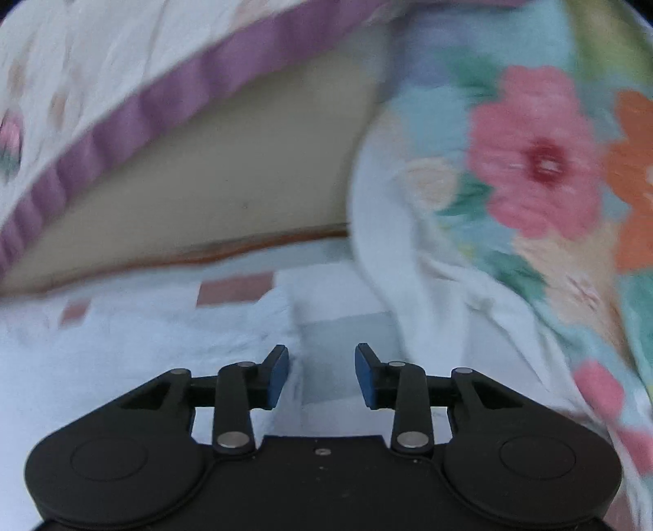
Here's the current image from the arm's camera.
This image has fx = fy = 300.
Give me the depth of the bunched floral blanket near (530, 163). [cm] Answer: about 21 centimetres
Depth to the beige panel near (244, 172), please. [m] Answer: about 0.26 metres
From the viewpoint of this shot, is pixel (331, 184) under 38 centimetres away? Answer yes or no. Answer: yes
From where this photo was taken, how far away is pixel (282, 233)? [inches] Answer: about 11 inches
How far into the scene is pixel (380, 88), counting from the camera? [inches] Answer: about 8 inches
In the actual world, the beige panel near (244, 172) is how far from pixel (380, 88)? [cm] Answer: about 14 centimetres
